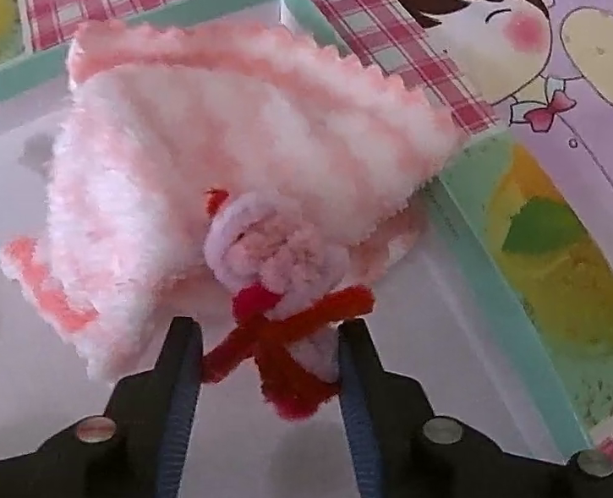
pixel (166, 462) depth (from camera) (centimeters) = 8
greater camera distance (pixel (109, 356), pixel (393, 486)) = pixel (109, 356)
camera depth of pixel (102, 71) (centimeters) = 14
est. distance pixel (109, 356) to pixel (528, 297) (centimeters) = 14
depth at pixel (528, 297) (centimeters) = 17
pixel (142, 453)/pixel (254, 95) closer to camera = pixel (142, 453)
